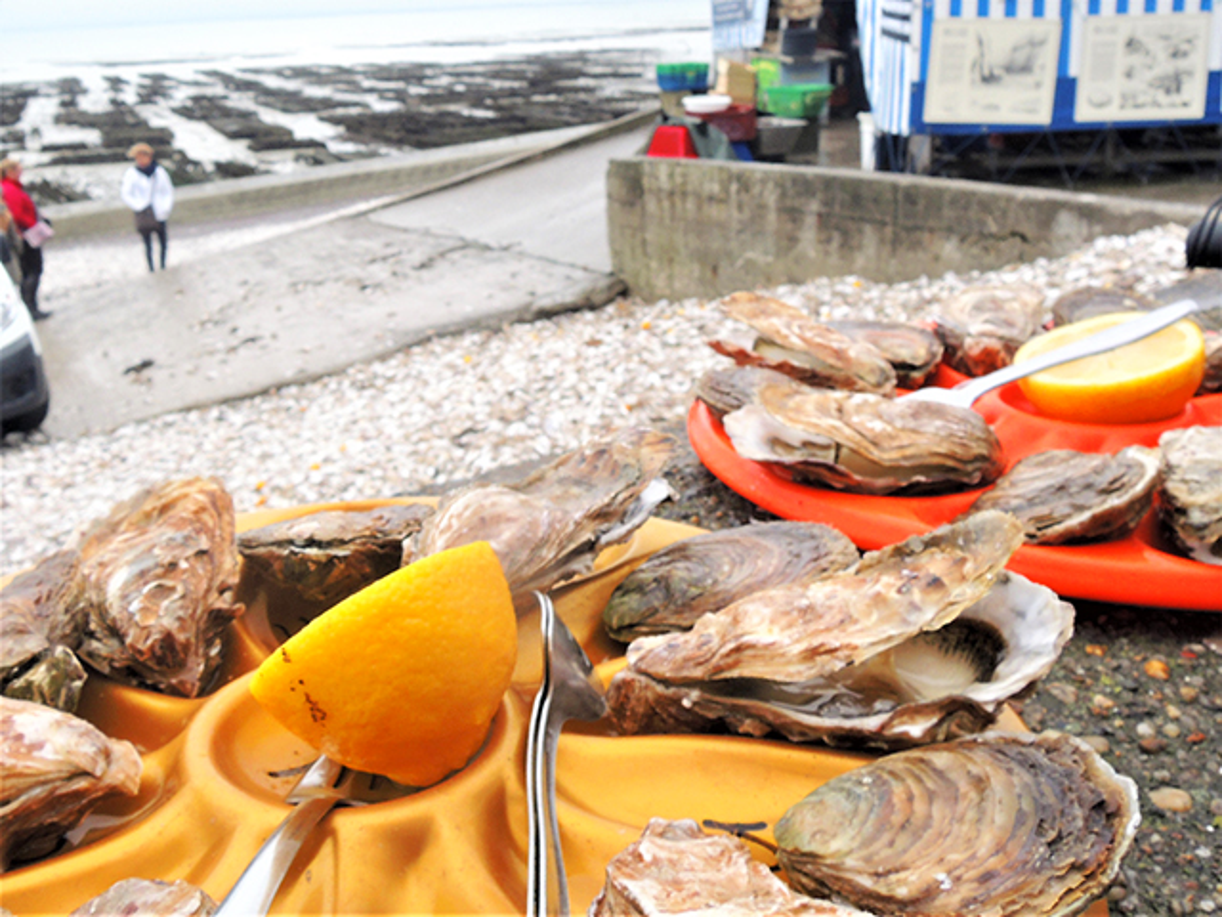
The camera sees the yellow lemon wedge seen at (401, 669) at a depth of 27 centimetres.
Between the oyster seen at (860, 650) and the lemon wedge seen at (1117, 373), the lens is nearest to the oyster.
The estimated depth of pixel (350, 694) from the camera is 27 centimetres.
For pixel (314, 589) versus pixel (791, 436), the deeper object is pixel (791, 436).
The fork seen at (1056, 358) is at a depth of 44 centimetres.
